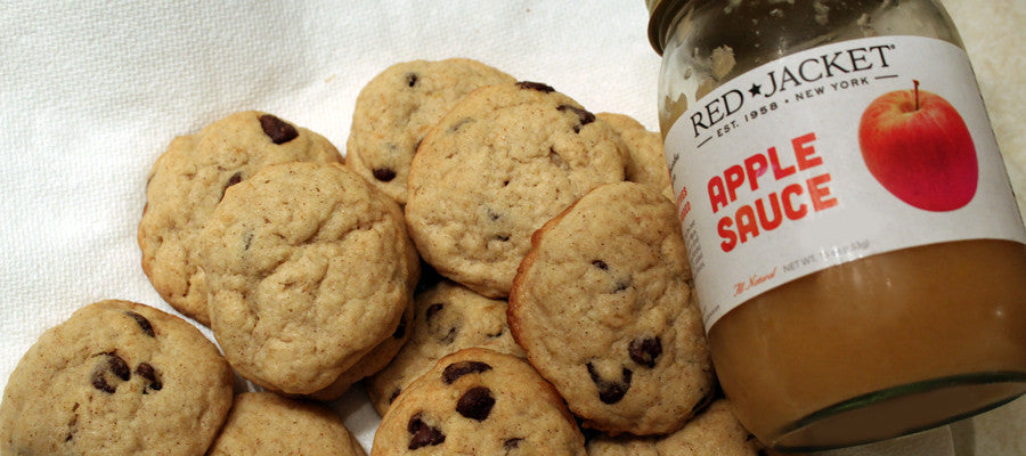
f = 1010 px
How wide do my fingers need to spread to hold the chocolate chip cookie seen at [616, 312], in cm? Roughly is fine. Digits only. 7
